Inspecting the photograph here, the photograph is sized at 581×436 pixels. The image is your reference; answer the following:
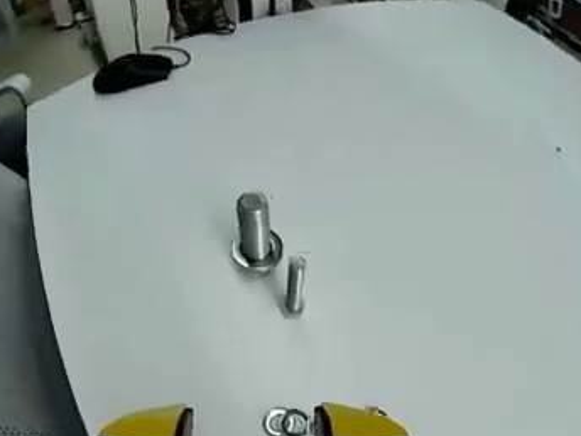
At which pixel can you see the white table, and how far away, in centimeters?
(468, 185), 33.0 centimeters

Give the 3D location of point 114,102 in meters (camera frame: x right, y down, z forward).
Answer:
(-0.225, -0.158, 0.410)

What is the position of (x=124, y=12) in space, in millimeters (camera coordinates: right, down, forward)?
(-939, -1275, 1723)

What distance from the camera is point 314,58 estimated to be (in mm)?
477

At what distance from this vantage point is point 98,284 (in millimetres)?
246

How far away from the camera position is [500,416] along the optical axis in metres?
0.194

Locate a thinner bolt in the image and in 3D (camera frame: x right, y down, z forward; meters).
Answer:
(296, 281), at (0.004, 0.037, 0.210)

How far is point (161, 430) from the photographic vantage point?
0.259ft

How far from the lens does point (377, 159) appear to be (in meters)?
0.342

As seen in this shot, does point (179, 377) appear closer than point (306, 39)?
Yes

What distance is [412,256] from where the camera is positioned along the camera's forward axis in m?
0.275

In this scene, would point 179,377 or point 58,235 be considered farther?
point 58,235

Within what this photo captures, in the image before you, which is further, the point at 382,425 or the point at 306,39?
the point at 306,39

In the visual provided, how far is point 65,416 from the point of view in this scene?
194mm

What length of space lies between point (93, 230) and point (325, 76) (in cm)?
33.5

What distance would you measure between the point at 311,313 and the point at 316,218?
84mm

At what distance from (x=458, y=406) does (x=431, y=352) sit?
0.147 ft

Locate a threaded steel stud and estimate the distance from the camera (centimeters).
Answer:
(255, 225), 21.5 centimeters

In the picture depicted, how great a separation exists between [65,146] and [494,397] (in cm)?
49.1

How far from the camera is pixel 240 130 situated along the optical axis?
14.34 inches
